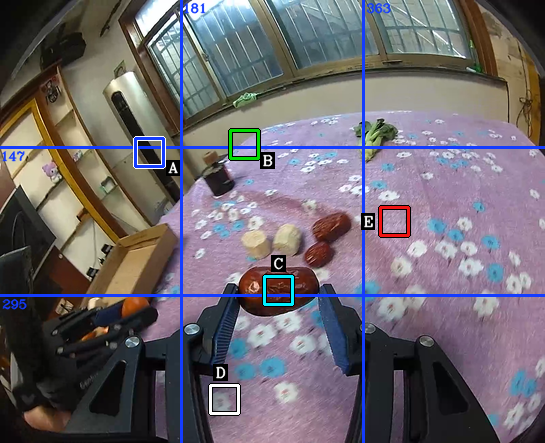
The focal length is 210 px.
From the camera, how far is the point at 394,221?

21.1cm

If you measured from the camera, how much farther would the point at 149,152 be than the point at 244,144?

88.9cm

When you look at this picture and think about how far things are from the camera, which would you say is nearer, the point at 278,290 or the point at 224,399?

the point at 278,290

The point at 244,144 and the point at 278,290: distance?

63.5cm

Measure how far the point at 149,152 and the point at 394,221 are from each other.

199.3cm

